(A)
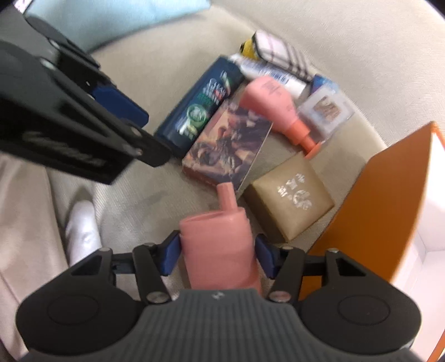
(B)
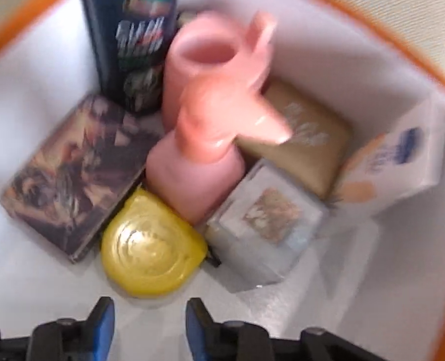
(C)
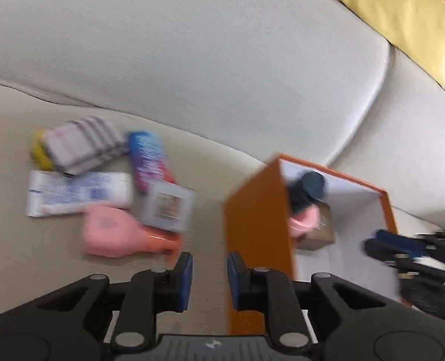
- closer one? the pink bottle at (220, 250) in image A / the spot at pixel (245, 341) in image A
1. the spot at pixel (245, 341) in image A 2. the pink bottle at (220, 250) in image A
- 1. the spot at pixel (245, 341) in image A
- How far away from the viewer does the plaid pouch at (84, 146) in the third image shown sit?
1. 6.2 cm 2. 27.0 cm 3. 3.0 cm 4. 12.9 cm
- 2. 27.0 cm
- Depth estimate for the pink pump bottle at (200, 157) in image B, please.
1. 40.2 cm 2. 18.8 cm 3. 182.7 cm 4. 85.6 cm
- 2. 18.8 cm
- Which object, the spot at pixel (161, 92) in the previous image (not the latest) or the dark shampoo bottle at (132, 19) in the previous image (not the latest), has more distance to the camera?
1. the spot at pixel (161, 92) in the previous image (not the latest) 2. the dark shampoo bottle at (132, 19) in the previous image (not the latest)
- 1. the spot at pixel (161, 92) in the previous image (not the latest)
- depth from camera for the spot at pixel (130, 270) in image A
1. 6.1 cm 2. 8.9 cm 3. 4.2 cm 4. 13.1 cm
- 2. 8.9 cm
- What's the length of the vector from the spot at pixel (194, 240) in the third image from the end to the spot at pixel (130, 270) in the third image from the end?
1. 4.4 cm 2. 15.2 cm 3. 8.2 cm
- 1. 4.4 cm
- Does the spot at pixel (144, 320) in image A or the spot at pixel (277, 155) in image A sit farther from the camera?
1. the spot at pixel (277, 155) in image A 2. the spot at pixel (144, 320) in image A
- 1. the spot at pixel (277, 155) in image A
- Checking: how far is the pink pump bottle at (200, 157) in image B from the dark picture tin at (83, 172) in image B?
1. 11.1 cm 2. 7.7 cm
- 2. 7.7 cm
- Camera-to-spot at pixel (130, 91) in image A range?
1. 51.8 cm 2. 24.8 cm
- 2. 24.8 cm
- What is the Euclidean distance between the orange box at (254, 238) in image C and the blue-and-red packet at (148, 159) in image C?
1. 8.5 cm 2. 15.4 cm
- 2. 15.4 cm
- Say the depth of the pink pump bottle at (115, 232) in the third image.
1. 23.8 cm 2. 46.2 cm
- 1. 23.8 cm
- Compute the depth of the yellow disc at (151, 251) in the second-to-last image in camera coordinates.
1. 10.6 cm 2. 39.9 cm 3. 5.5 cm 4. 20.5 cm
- 4. 20.5 cm
